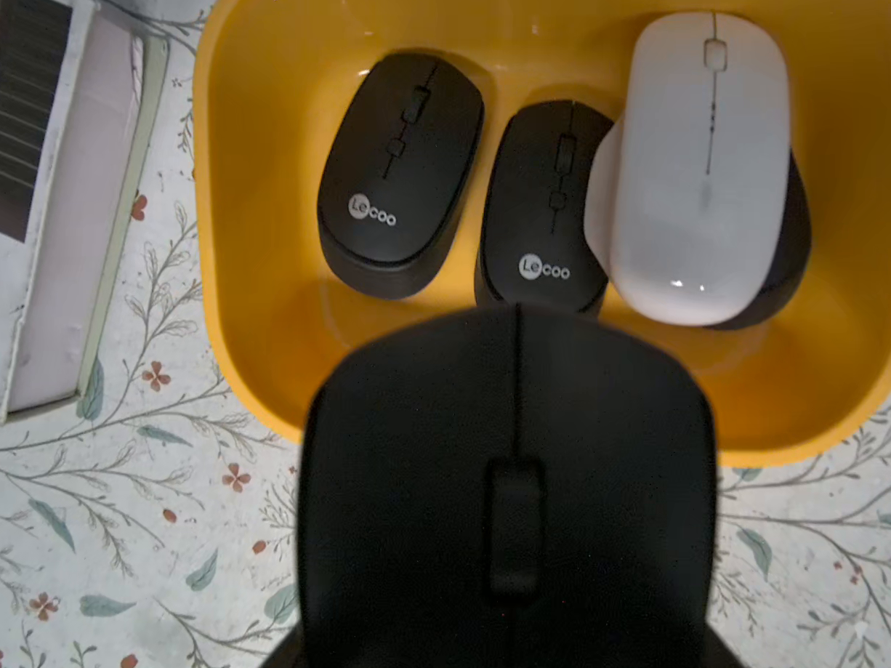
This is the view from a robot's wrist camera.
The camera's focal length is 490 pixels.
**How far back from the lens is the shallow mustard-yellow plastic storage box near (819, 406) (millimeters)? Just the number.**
187

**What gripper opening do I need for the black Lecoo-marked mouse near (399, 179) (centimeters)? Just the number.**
5.8

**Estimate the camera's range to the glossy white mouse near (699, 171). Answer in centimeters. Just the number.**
16.8

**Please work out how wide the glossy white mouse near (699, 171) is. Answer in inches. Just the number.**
2.3

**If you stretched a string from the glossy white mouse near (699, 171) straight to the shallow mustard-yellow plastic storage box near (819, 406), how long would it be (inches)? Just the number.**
3.8

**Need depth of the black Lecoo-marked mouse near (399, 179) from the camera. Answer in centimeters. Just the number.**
19.9

